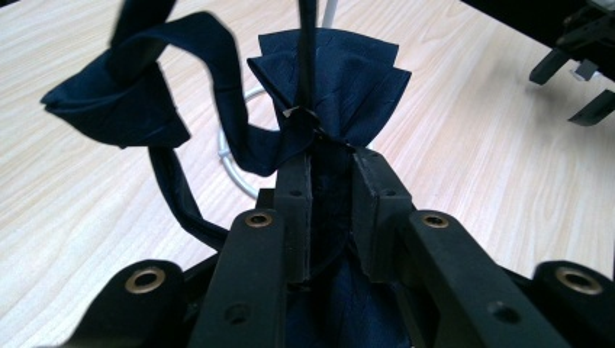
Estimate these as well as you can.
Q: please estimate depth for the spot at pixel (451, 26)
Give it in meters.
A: Somewhere near 0.427 meters.
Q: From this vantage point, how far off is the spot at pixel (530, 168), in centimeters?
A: I'd say 32.4 centimeters.
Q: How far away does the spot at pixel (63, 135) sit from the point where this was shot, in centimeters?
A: It's roughly 24.7 centimeters from the lens.
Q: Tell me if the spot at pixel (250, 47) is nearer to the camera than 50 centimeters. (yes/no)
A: Yes
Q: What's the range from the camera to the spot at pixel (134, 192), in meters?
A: 0.235 meters, roughly.
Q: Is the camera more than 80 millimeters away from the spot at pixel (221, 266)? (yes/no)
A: No
